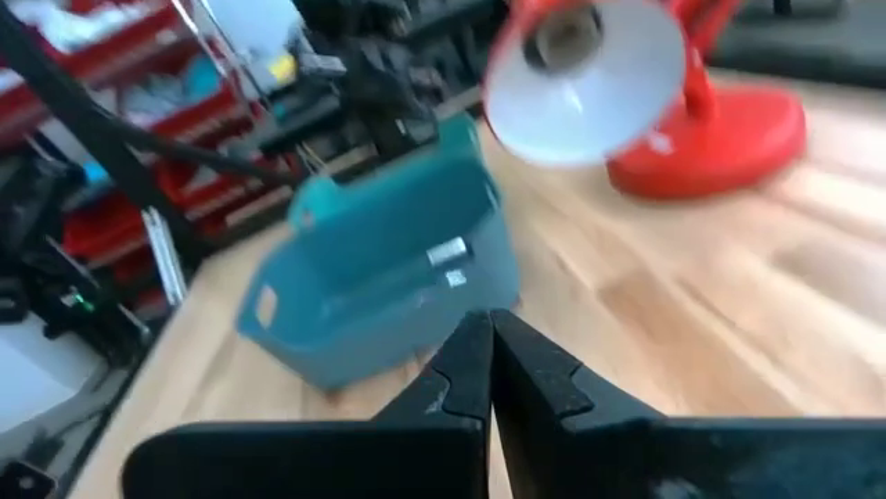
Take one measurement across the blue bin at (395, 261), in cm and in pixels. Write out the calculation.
True span ≈ 19.5 cm
Edges: (238, 322), (500, 208)
Apparent span = √((500 − 238)² + (322 − 208)²) = 286 px
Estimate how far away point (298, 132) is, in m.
1.125
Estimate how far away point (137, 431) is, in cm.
40.0
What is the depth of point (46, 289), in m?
0.692
